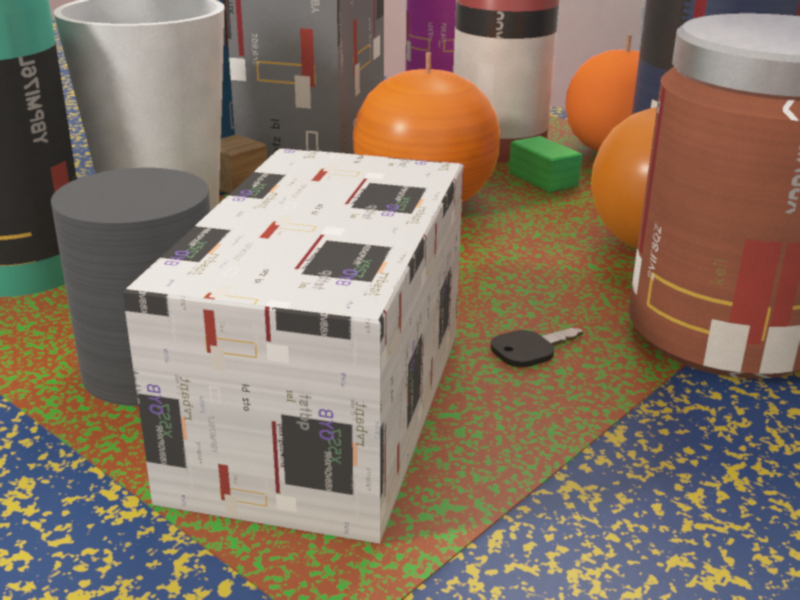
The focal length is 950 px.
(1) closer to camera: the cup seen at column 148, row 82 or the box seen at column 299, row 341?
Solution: the box
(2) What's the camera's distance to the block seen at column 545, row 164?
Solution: 53.2cm
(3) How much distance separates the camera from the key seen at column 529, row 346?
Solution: 37.7cm
